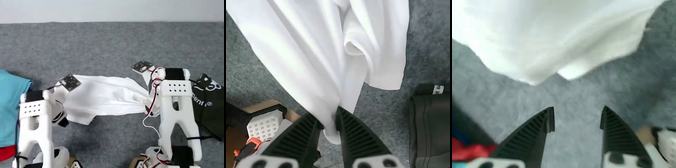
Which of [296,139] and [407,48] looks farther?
[407,48]

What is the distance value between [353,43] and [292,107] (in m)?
0.138

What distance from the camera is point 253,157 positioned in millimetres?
72

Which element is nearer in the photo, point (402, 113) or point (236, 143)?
point (402, 113)

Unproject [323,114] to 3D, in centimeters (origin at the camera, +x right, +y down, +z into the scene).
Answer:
(-1.4, 2.4, 12.4)

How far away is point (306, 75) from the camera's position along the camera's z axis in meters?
0.127

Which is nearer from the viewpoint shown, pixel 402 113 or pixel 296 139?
pixel 296 139

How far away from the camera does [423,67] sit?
0.620ft

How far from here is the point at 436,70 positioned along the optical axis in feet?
0.623

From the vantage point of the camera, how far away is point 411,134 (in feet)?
0.689

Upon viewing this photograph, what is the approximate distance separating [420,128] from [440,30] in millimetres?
119

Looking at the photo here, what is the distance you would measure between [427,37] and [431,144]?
140mm

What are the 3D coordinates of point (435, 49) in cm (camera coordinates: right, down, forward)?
(10.6, -3.9, 17.8)

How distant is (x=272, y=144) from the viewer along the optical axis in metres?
0.085

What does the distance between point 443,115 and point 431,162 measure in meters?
0.078

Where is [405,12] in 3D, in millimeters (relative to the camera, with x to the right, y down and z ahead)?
(61, -67, 150)

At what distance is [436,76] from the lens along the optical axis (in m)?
0.194

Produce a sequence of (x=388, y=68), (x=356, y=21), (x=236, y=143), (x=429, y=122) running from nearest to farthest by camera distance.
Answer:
(x=356, y=21) → (x=388, y=68) → (x=429, y=122) → (x=236, y=143)

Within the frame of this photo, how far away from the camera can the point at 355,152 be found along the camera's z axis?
0.084m

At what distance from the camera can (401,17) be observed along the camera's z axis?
14.9cm

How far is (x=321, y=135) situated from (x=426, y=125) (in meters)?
0.154

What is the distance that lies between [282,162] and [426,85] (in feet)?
0.619

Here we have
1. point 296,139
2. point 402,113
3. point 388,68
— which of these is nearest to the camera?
point 296,139
